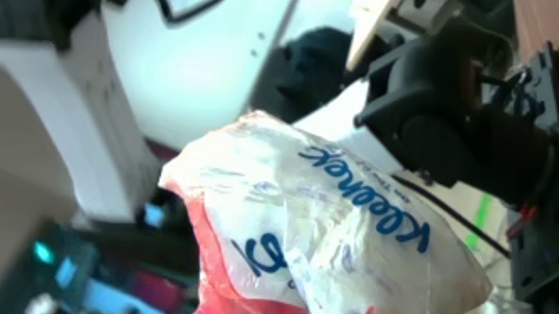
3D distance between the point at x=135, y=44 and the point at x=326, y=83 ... 1395 mm
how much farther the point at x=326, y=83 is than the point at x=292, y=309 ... 2550 mm
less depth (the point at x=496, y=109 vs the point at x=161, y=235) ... The point at x=496, y=109
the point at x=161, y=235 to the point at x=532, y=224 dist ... 298 mm
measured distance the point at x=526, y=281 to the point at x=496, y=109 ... 120 mm
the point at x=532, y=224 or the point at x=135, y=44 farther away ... The point at x=135, y=44
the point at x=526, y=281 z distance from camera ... 349 mm
